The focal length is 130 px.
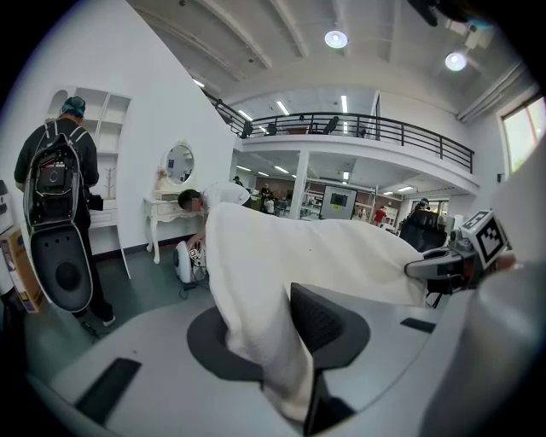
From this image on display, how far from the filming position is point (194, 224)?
6.586 feet

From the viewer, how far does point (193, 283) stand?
1.080m

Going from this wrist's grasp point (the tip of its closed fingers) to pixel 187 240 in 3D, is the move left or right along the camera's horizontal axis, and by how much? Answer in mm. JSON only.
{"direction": "left", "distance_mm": 1540}

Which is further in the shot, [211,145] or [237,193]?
[211,145]

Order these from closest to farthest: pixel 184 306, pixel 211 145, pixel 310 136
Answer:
pixel 184 306, pixel 211 145, pixel 310 136

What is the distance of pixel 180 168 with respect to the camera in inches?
61.33

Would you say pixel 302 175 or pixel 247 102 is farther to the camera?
pixel 247 102

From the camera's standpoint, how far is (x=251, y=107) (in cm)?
548.6

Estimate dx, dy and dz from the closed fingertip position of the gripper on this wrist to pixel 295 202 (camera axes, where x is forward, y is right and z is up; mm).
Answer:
(3448, 517, 546)

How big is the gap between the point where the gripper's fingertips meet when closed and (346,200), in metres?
1.663

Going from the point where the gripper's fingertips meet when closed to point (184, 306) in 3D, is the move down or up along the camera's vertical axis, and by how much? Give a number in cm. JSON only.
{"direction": "down", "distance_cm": 67.3}

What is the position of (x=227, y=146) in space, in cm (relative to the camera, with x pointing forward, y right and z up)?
(223.6, -96.9, 145.2)

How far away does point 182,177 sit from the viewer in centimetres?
162.0

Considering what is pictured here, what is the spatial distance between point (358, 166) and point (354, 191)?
2.921m

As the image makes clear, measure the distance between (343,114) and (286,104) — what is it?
381.9 centimetres

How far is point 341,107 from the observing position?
4.327 meters

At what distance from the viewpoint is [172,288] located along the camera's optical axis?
952 mm

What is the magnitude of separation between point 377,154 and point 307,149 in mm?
1829

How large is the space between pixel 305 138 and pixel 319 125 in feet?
3.138

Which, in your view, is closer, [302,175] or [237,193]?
[237,193]

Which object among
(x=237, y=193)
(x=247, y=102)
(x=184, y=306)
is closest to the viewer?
(x=184, y=306)

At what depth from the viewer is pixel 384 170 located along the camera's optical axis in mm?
3079

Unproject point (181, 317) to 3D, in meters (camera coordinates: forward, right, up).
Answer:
(0.720, -0.741, -0.759)

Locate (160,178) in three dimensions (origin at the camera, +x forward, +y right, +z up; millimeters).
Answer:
(1338, -1549, 556)

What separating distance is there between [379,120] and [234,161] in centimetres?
586.8

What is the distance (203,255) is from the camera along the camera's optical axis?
3.839 feet

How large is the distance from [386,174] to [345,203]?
3.566 m
